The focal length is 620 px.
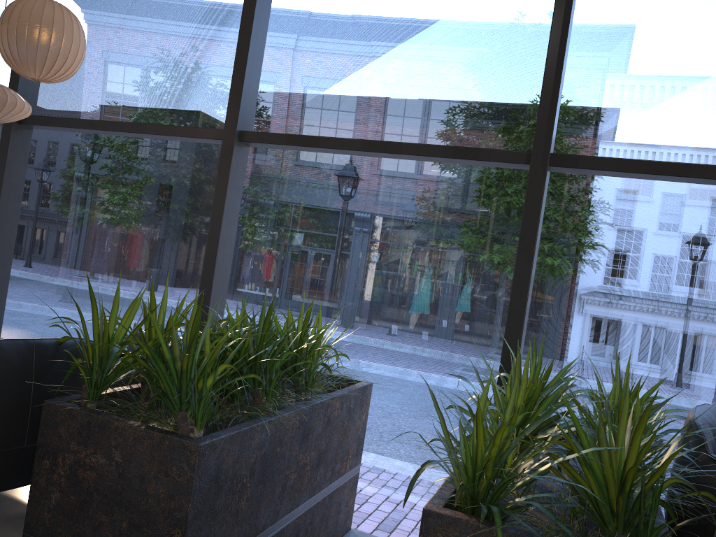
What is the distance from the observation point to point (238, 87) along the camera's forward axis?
424 cm

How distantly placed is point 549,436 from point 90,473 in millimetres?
1635

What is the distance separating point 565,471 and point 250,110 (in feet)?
11.0

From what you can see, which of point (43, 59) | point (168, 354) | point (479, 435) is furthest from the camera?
point (43, 59)

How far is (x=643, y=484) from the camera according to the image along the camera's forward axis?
171cm

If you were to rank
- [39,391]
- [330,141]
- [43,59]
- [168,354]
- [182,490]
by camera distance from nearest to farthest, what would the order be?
[182,490] < [168,354] < [39,391] < [43,59] < [330,141]

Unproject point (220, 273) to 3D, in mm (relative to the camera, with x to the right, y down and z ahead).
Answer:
(-951, 36, 4294)

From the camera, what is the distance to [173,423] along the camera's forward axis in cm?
237

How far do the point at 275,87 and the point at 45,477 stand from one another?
9.75 ft

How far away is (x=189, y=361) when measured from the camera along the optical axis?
2162mm

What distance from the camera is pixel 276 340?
304cm

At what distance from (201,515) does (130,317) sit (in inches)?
32.2

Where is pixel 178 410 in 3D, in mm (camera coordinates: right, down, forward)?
(-642, 509, 2219)

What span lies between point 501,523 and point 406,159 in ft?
8.87

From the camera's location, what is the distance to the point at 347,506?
3653mm

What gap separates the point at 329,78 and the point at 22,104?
1.95 meters

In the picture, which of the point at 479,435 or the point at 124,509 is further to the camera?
the point at 124,509

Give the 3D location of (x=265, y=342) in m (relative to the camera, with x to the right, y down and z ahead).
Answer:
(-0.40, 0.32, 2.71)

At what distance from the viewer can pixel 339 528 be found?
3.58 m

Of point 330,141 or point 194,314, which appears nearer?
point 194,314

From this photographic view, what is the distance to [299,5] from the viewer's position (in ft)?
14.2

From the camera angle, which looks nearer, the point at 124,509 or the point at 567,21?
the point at 124,509

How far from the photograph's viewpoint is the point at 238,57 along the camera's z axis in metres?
4.25
